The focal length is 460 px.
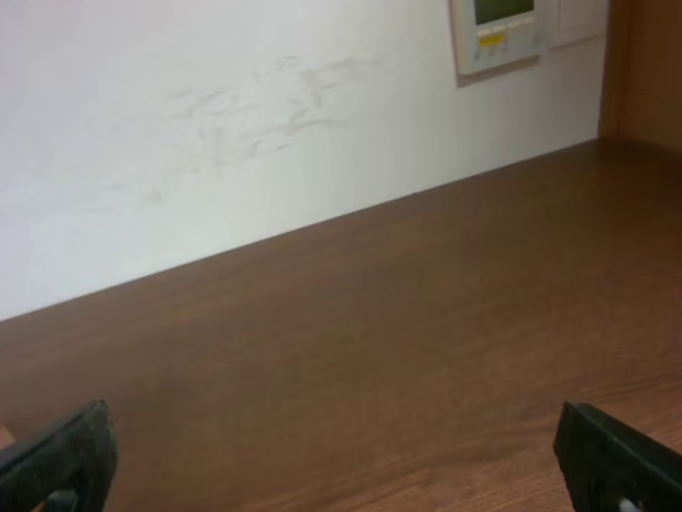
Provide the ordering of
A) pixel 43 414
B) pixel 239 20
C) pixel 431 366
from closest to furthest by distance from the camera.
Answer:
pixel 431 366, pixel 43 414, pixel 239 20

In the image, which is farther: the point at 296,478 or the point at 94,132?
the point at 94,132

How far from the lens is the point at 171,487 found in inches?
12.15

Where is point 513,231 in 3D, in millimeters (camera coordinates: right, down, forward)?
(191, -27, 510)

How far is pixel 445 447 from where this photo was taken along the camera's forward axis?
0.291 metres

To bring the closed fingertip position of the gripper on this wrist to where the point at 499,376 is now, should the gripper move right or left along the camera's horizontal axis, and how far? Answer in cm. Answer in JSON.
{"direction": "right", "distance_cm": 11.5}

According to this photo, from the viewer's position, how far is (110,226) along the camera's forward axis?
58.2 centimetres

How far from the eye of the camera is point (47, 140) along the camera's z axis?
0.526 metres

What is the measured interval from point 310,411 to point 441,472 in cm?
10.7

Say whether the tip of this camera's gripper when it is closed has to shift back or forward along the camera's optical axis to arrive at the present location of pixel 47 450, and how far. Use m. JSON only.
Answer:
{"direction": "back", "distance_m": 0.022}

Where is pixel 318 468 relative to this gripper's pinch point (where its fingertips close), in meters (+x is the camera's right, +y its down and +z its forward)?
(-0.014, 0.103, 0.202)

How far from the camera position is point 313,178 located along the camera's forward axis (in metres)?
0.622

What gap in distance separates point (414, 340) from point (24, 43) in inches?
19.86

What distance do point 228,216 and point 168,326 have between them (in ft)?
0.590

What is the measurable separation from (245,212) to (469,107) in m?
0.339

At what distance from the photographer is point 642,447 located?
0.236 feet

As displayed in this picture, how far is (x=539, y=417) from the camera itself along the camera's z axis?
29.5 cm

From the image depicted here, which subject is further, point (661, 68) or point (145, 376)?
point (661, 68)

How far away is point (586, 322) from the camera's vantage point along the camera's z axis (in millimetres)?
360

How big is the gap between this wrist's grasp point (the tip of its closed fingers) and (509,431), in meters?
0.236

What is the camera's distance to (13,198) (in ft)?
1.775

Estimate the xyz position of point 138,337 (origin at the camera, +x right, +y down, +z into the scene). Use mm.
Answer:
(-214, 87, 486)

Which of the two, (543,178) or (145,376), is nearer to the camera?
(145,376)

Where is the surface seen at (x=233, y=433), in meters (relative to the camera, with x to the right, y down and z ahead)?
(-0.079, 0.131, 0.340)

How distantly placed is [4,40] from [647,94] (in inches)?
30.75

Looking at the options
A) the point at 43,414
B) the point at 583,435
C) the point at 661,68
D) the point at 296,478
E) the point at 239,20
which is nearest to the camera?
the point at 583,435

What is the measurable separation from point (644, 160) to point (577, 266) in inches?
10.90
